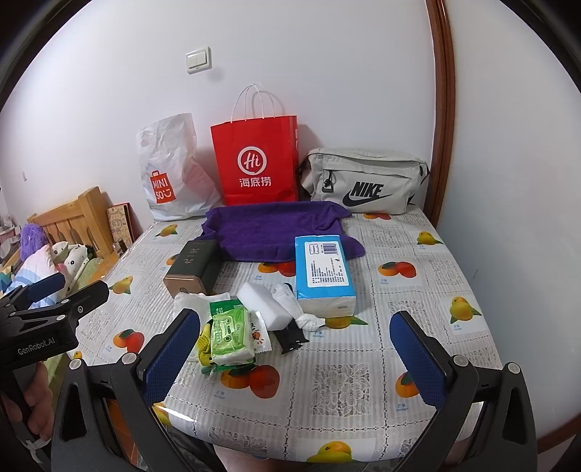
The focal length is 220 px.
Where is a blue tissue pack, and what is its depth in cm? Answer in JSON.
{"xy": [323, 272], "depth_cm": 35.4}
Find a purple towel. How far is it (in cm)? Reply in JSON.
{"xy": [272, 225], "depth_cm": 58.5}
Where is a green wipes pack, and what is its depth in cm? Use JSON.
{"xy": [230, 334], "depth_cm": 26.5}
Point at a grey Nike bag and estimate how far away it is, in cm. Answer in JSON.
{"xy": [363, 182], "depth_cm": 57.4}
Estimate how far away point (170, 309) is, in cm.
36.6
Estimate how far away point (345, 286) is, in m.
0.330
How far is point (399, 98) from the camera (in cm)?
54.5
